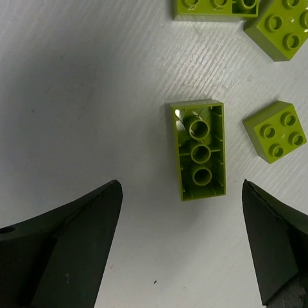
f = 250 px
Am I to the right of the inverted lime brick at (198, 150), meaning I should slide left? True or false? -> False
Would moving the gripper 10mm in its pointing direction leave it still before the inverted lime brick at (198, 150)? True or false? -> True
